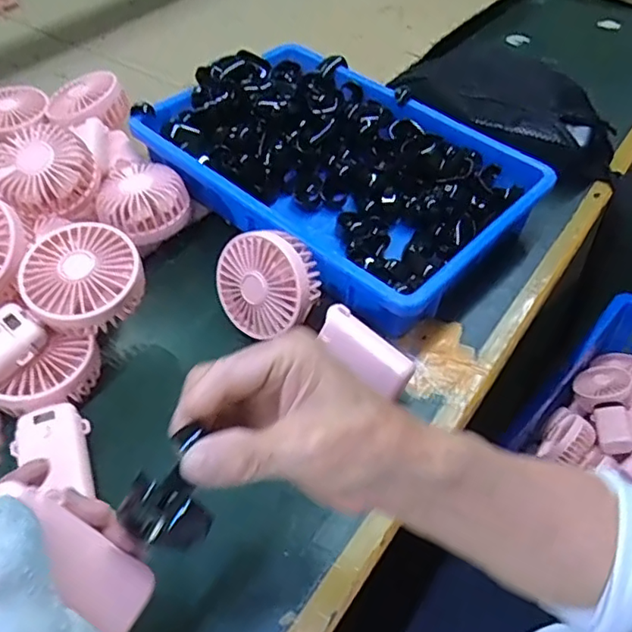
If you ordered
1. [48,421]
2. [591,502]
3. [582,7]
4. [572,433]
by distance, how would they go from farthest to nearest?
1. [582,7]
2. [572,433]
3. [48,421]
4. [591,502]

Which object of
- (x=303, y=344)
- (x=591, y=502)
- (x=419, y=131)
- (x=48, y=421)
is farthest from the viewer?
(x=419, y=131)

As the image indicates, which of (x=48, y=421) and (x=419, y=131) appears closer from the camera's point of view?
(x=48, y=421)

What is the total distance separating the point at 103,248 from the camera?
44.5 cm

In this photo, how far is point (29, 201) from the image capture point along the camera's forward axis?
1.657ft

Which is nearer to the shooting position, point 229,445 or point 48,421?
point 229,445

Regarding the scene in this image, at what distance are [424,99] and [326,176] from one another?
143 mm

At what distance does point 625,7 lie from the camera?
3.025 feet

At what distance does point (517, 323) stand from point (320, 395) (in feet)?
0.968

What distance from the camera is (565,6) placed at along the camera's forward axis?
0.925 metres

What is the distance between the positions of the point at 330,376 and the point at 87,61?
0.712 m

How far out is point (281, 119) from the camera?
603 millimetres

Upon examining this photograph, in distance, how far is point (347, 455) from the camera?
0.859 ft

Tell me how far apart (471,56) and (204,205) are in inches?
13.51

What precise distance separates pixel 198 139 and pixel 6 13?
623 mm

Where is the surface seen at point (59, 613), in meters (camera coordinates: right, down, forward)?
(-0.103, 0.119, 0.231)

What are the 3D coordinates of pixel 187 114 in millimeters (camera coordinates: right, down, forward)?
(-133, -209, 597)

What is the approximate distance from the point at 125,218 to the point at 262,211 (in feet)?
0.426

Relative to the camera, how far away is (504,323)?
0.507 meters

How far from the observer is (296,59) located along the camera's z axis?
0.679 m

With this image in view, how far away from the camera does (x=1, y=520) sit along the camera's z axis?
0.750 ft

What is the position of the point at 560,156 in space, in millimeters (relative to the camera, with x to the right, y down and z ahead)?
(257, -168, 607)

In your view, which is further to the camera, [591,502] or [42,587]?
[591,502]
